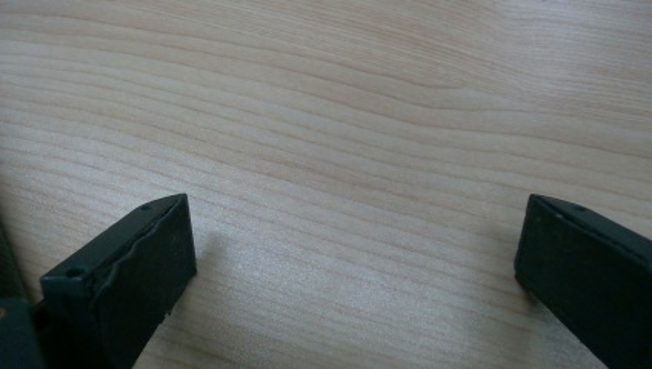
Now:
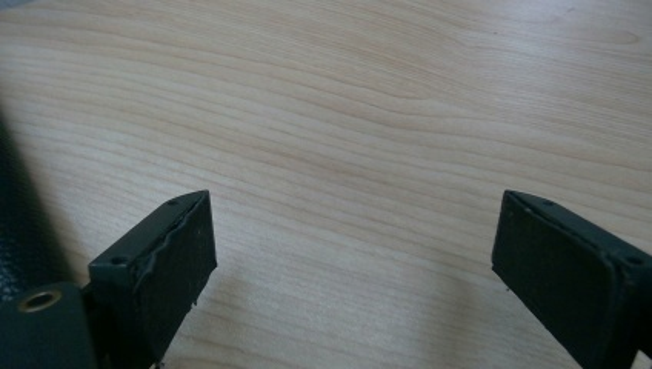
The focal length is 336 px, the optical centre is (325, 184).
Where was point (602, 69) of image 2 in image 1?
out of view
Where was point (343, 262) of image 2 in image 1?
[362, 301]
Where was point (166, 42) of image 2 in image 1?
[151, 28]
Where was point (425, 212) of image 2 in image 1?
[462, 235]
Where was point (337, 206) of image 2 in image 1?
[354, 229]
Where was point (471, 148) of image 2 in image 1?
[518, 149]
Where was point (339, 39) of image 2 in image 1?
[352, 16]
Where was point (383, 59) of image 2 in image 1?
[407, 39]
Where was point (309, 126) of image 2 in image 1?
[319, 127]
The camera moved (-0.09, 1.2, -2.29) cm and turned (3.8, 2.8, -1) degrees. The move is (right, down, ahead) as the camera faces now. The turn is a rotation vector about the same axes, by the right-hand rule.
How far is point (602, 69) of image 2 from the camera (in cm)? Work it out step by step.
In image 1: out of view, so can't triangulate
Depth by eye ≈ 16.8 cm
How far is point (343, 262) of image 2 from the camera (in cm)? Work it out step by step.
In image 1: (362, 301)
Lens distortion: small
Corrected for the turn = (362, 301) rotated by (-3.8, -2.8, 1) degrees = (344, 327)
Disparity in y = 327 - 262 = 65 px
Pixels from centre = 327 - 184 = 143 px
Depth = (focal length × move down - pixels from centre × move ahead) / disparity = (336 × 1.2 - 143 × (-2.29)) / 65 = (403.2 - (-327.47)) / 65 = 730.67 / 65 = 11.2 cm
